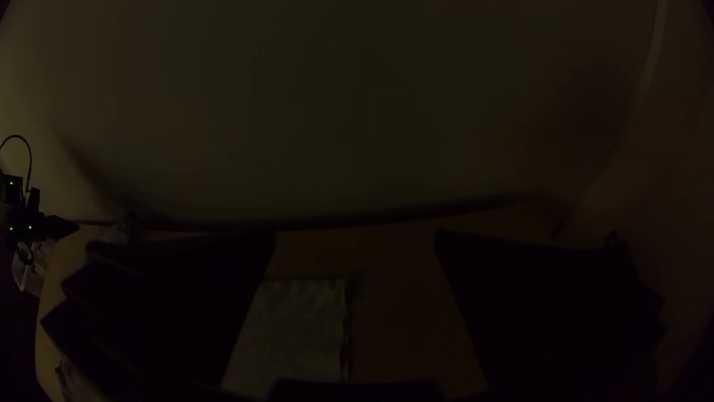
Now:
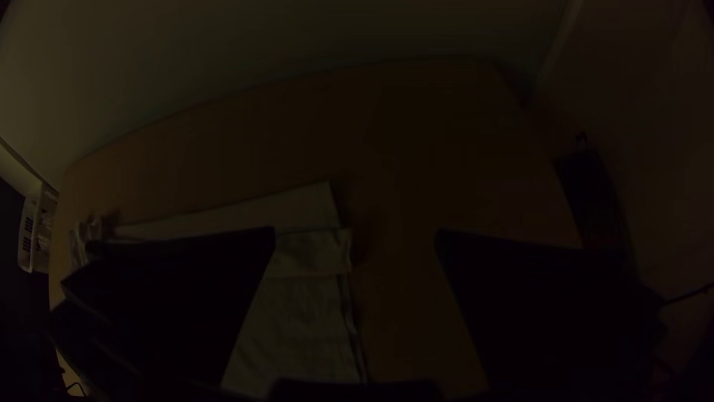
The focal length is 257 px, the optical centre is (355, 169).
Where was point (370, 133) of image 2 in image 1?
[378, 331]
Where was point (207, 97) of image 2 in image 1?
[198, 219]
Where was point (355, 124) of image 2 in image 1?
[361, 315]
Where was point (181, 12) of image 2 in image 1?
[155, 127]
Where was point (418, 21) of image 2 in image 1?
[459, 164]
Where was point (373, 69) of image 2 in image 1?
[394, 229]
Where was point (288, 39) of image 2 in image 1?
[287, 180]
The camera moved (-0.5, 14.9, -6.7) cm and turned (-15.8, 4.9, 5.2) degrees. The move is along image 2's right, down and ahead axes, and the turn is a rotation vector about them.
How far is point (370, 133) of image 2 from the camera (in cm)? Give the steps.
In image 1: (378, 331)
Lens distortion: too large to triangulate
Depth ≈ 34.3 cm
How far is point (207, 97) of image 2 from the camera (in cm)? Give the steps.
In image 1: (198, 219)
Lens distortion: too large to triangulate
Depth ≈ 42.6 cm
